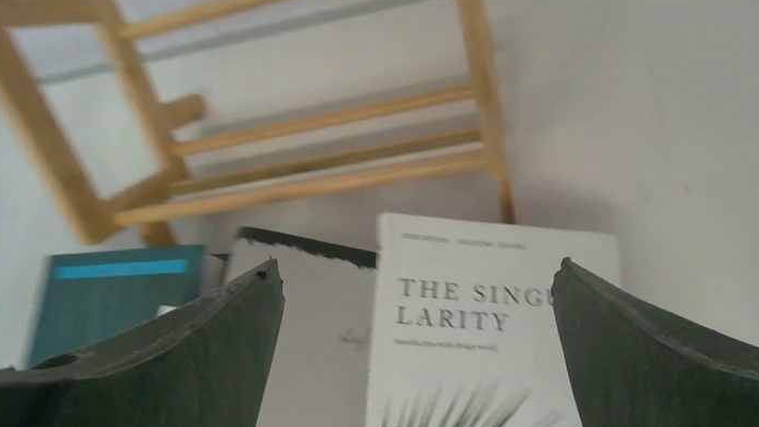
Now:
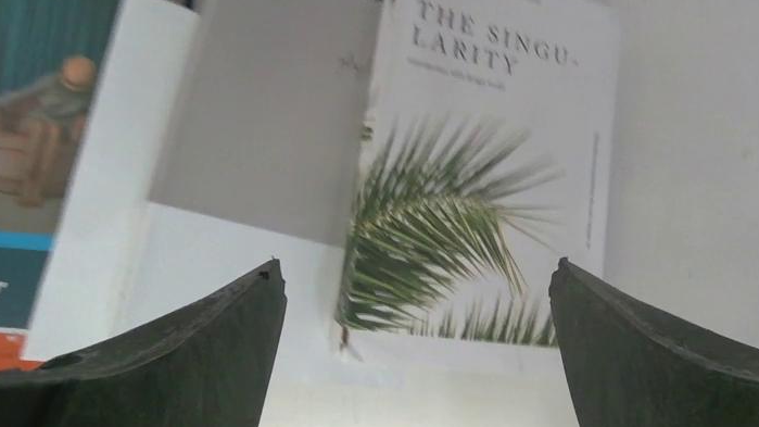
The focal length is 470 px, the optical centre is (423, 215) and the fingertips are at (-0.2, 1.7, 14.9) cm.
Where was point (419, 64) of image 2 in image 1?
[406, 343]
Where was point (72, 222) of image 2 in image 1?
out of view
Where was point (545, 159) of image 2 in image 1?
[551, 416]
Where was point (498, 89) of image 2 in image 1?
[490, 350]
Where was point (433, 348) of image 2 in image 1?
out of view
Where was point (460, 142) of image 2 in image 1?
[454, 417]
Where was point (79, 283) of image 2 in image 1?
out of view
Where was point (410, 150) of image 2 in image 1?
out of view
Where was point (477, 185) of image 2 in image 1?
out of view
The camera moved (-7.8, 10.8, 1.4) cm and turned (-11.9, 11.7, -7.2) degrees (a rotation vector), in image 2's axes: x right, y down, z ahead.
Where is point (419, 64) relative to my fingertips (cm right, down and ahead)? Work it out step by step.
Match in image 1: (406, 343)
Lens distortion: small
Without the rotation = (406, 343) rotated by (11.9, -11.7, 7.2) degrees = (300, 236)
Disparity in y = 236 - 64 = 172 px
Pixels from centre = 236 - 215 = 21 px
Depth = (focal length · move down - pixels from centre · move ahead) / disparity = (470 · 10.8 - 21 · 1.4) / 172 = (5076 - 29.4) / 172 = 5046.6 / 172 = 29.3 cm
Right of the camera = (x - centre x) · depth / focal length = (419 - 423) · 29.3 / 470 = -0.2 cm
Down from the camera = (y - centre y) · depth / focal length = (64 - 215) · 29.3 / 470 = -9.4 cm
Offset = (right, down, depth) - fingertips = (-0.2, -9.4, 29.3) - (-0.2, 1.7, 14.9) = (0.0, -11.1, 14.4) cm
Would the fingertips close on that exact spot? no
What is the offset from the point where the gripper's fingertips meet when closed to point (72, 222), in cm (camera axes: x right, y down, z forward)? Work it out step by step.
Match in image 1: out of view, so can't triangulate
Depth by eye ≈ 26.1 cm
Right of the camera ≈ -19.8 cm
Down from the camera ≈ 0.4 cm
Offset = (right, down, depth) - fingertips = (-19.8, 0.4, 26.1) - (-0.2, 1.7, 14.9) = (-19.6, -1.3, 11.2) cm
Would the fingertips close on that exact spot? no
